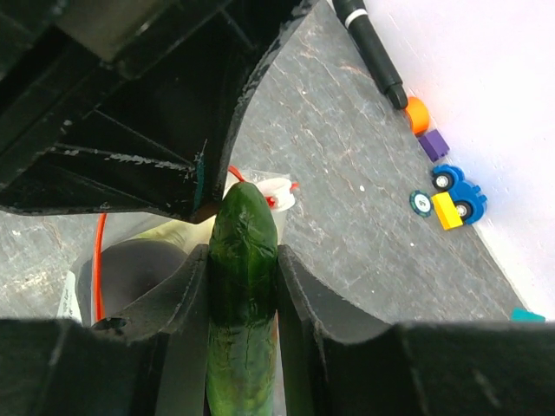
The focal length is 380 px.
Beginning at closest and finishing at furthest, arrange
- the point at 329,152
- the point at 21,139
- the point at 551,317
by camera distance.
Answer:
the point at 21,139
the point at 329,152
the point at 551,317

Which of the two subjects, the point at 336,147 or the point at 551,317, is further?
the point at 551,317

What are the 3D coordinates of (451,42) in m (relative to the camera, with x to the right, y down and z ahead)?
(0.241, -0.231, 0.540)

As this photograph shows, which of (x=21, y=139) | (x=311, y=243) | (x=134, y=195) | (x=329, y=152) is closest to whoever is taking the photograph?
(x=21, y=139)

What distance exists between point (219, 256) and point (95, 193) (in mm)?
45

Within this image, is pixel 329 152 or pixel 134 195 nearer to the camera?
pixel 134 195

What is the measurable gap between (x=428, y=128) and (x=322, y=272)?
317mm

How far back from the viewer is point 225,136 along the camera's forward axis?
9.5 cm

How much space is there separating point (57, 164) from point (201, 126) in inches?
1.41

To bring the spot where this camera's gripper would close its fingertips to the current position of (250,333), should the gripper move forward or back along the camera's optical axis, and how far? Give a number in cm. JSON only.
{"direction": "back", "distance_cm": 1.8}

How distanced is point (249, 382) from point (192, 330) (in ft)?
0.22

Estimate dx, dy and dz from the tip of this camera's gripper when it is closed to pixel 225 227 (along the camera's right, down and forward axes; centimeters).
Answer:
(-0.5, -1.1, -2.4)

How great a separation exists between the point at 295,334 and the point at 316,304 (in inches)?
0.41

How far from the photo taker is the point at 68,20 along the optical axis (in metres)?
0.04

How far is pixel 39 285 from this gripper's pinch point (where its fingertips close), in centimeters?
26.3

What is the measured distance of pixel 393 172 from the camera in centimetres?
54.2

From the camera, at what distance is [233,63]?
7.5 cm

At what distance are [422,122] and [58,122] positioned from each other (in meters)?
0.60

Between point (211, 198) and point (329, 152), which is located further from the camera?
point (329, 152)

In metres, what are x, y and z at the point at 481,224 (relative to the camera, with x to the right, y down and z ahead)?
(0.300, 0.024, 0.576)

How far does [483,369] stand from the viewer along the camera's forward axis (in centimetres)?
3.3

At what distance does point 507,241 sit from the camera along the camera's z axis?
0.56 m

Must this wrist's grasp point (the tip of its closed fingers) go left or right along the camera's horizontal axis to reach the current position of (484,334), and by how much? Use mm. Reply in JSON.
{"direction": "right", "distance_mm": 32}

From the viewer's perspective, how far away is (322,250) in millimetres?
446

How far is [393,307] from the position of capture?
0.46 m

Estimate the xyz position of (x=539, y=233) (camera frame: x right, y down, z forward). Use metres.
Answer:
(0.352, 0.035, 0.529)

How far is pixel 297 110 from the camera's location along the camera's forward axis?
1.683 ft
